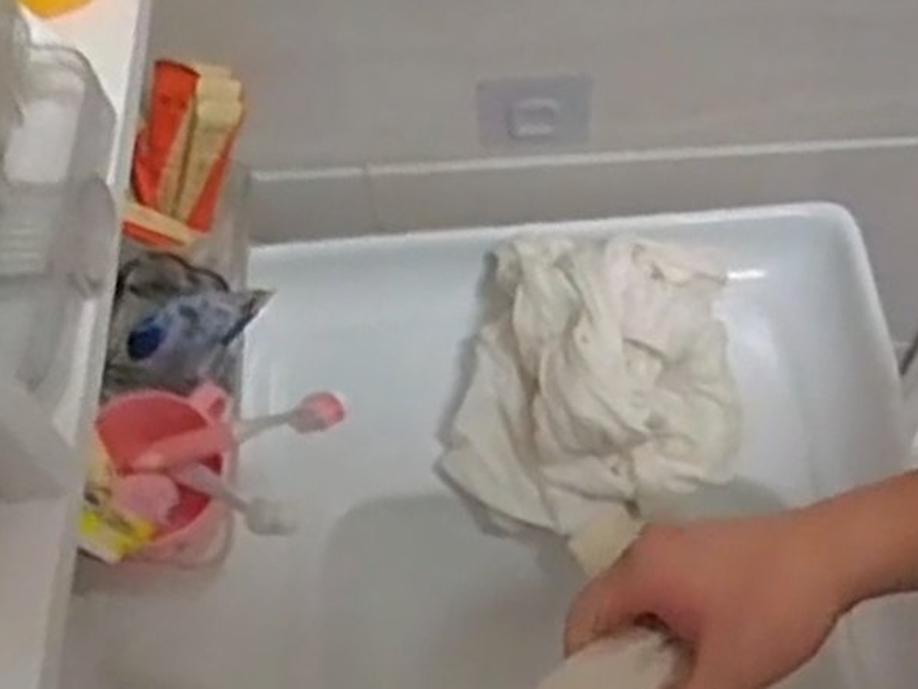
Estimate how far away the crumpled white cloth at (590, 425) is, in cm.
73.4
